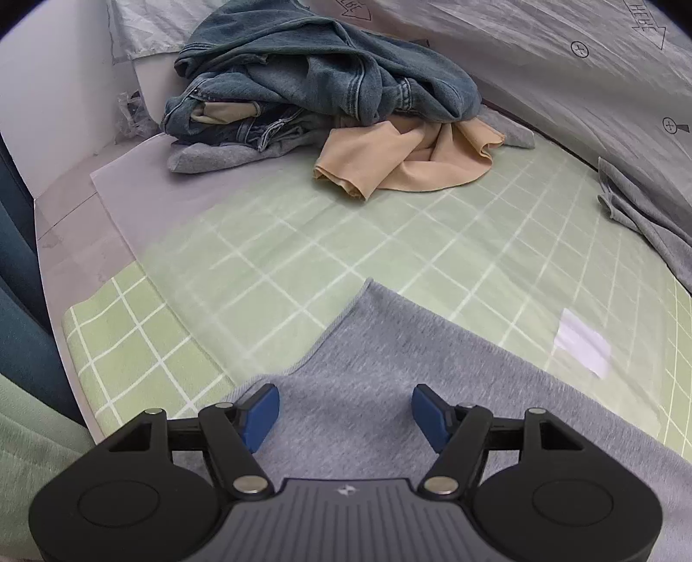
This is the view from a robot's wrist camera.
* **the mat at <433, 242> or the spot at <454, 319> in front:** the spot at <454, 319>
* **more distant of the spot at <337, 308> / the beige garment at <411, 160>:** the beige garment at <411, 160>
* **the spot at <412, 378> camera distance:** 7.3 in
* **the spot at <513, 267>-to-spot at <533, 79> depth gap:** 4.4 in
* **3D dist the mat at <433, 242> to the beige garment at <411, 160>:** 3.9 in
